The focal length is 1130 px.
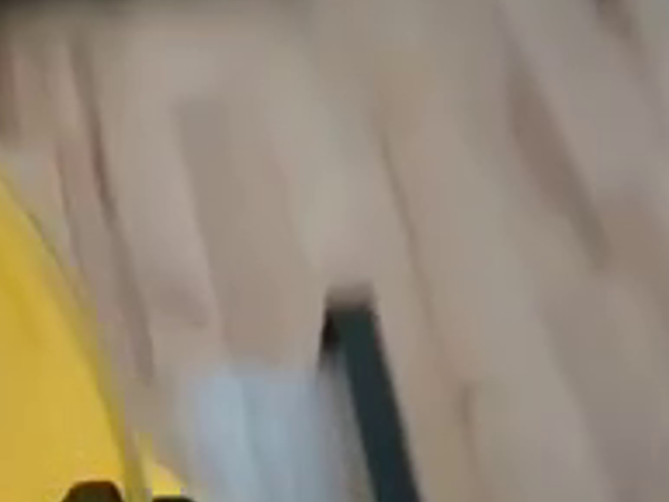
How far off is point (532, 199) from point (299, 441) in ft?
0.885

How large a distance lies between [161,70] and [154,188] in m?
0.075

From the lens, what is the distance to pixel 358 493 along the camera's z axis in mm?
310

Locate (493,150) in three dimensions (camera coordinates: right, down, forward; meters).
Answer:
(0.070, -0.046, 0.571)

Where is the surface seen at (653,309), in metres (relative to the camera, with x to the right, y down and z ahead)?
(0.132, 0.027, 0.532)

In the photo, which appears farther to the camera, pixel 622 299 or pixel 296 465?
pixel 622 299

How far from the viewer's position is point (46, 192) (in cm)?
52.9

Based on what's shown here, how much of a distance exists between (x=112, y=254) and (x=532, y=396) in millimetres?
192

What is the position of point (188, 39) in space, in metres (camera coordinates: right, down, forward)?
(-0.077, -0.109, 0.592)

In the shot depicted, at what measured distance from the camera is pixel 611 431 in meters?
0.496

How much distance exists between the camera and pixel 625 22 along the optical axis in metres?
0.624

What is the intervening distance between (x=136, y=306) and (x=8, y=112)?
13.2 centimetres

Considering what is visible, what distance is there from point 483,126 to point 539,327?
0.111m

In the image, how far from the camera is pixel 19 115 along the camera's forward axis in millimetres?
553

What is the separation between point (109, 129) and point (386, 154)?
13.4 centimetres

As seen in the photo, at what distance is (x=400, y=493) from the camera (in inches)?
11.00

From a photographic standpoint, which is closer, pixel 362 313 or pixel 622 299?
pixel 362 313

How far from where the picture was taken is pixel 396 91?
1.922 feet

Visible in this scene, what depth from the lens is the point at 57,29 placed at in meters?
0.587

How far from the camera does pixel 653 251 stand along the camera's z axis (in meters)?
0.548
